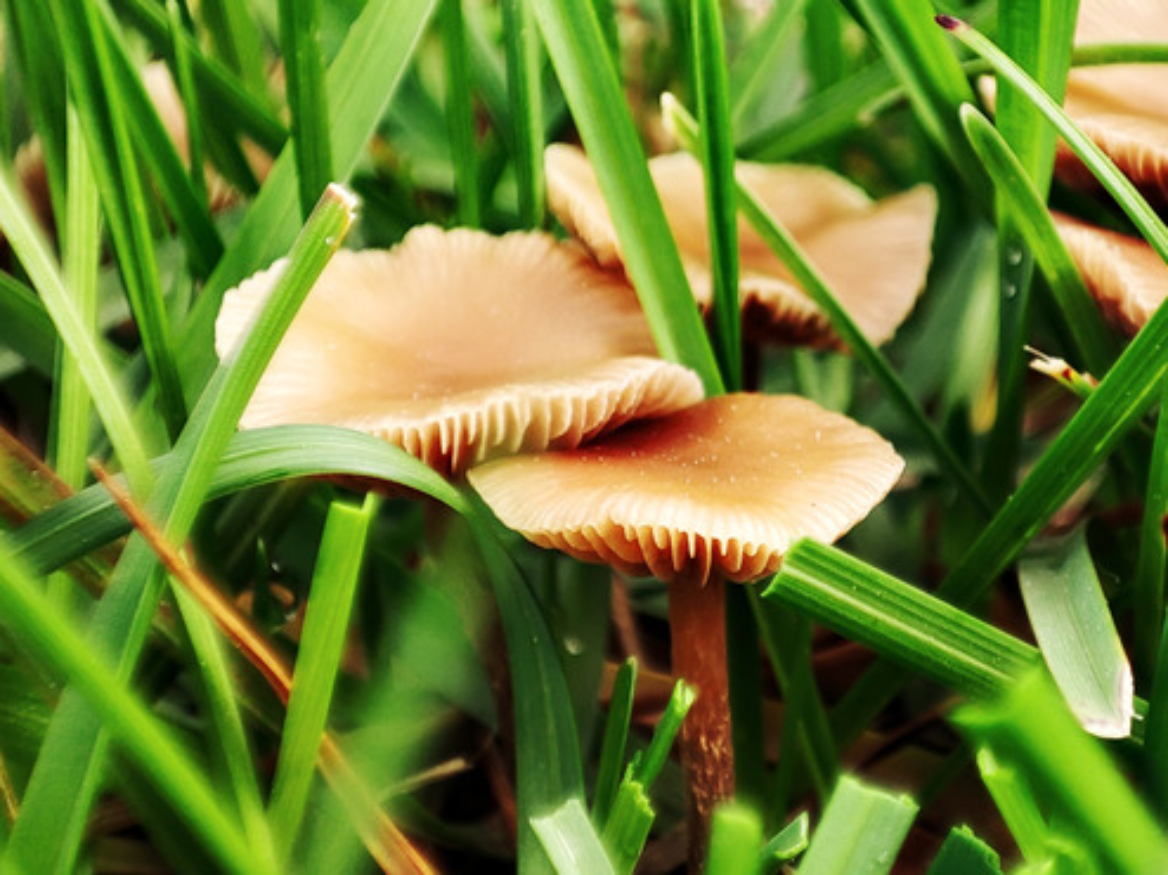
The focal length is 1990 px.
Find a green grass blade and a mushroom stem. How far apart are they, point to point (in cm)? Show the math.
Green grass blade: at (138, 566), depth ~ 11.8 cm
Mushroom stem: at (708, 701), depth ~ 13.6 cm
Offset across the image ~ 3.4 cm
Depth offset = 13.6 - 11.8 = 1.8 cm
Total distance = sqrt(offset across the image**2 + depth offset**2) = sqrt(3.4**2 + 1.8**2) = 3.8 cm
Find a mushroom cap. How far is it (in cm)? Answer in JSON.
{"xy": [462, 348], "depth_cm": 15.1}
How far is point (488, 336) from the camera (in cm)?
15.1
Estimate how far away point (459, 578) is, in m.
0.147
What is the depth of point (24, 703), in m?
0.127
